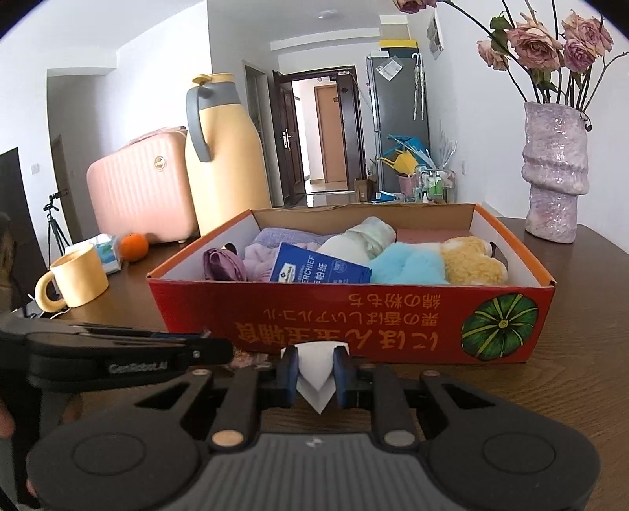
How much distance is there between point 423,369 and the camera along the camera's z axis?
0.646ft

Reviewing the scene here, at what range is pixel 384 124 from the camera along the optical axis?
2.540m

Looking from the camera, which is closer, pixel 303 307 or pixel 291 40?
pixel 303 307

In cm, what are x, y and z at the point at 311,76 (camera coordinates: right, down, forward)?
(-5.5, -322.5, 371.5)

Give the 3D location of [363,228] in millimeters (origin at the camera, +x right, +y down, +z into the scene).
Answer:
(53, -61, 317)

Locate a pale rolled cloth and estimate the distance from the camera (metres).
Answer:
(362, 240), 0.304 metres

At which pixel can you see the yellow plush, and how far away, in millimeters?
(470,260), 217 millimeters

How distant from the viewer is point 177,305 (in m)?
0.230

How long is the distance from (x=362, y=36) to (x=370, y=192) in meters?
2.460

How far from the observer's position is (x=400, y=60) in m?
2.151

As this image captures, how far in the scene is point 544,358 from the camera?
179 millimetres

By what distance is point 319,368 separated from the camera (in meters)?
0.131

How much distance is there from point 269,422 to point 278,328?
0.230 ft

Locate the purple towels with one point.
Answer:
(271, 244)

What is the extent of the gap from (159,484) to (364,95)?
471.5 centimetres

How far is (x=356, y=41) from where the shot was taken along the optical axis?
3.216m

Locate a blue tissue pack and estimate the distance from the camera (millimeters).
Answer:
(320, 271), 216 millimeters

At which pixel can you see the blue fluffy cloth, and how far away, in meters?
[409,263], 0.222 meters

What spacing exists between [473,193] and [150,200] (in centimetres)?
157.1

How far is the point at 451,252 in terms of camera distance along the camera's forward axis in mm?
240

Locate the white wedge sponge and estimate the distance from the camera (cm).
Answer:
(315, 374), 13.0 cm

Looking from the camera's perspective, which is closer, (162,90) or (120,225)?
(120,225)
